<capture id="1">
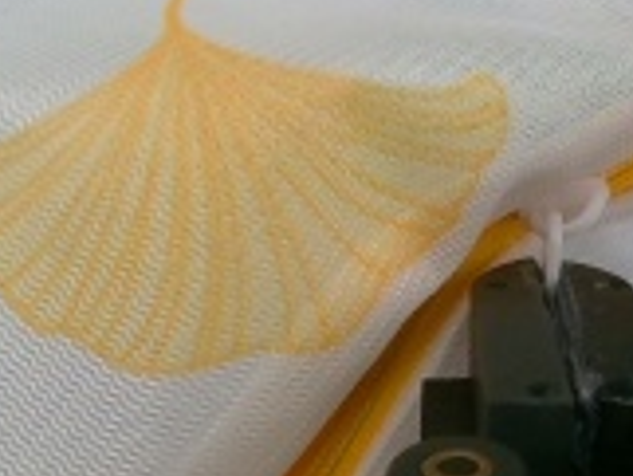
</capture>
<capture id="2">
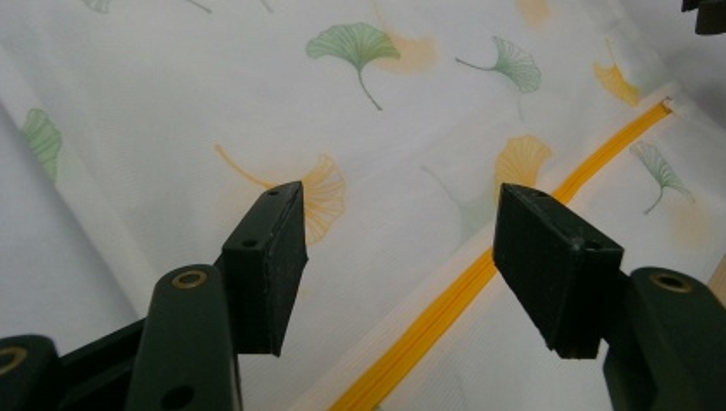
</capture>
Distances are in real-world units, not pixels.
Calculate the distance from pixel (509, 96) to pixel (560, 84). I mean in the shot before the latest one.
0.2 inches
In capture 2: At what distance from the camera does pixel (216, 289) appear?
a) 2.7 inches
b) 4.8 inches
a) 2.7 inches
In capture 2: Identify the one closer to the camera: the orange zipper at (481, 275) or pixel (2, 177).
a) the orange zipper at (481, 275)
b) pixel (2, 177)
b) pixel (2, 177)
